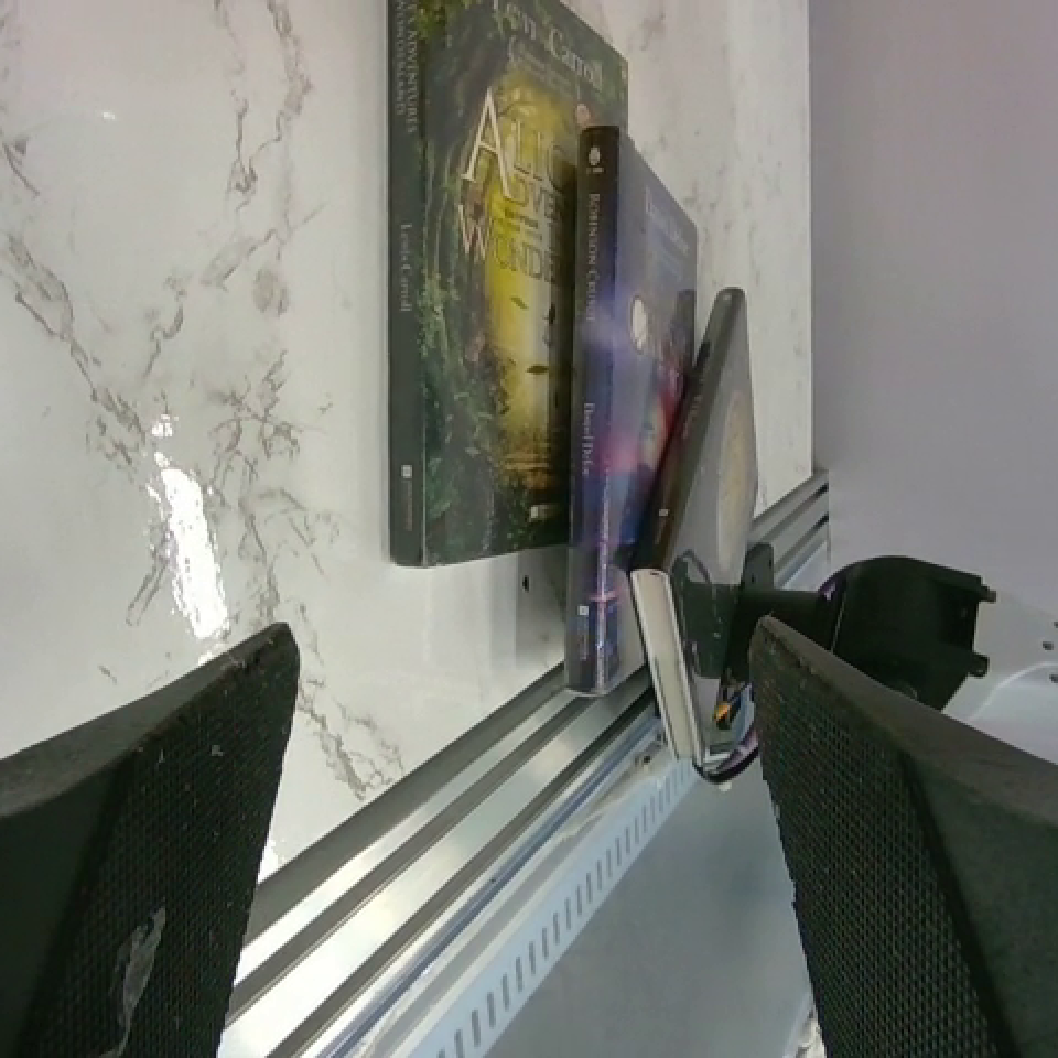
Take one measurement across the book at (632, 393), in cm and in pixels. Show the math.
Actual size: about 21.3 cm
Endpoints: (625, 674), (639, 154)
Apparent size = sqrt((639 - 625)^2 + (674 - 154)^2) = 520 px
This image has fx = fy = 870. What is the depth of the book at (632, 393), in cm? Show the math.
Depth = focal length * actual size / apparent size = 870 * 21.3 / 520 = 35.6 cm
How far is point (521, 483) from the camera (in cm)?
33.2
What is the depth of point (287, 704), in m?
0.144
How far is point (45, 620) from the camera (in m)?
0.196
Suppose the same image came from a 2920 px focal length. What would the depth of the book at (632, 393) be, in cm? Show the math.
Depth = focal length * actual size / apparent size = 2920 * 21.3 / 520 = 119.6 cm
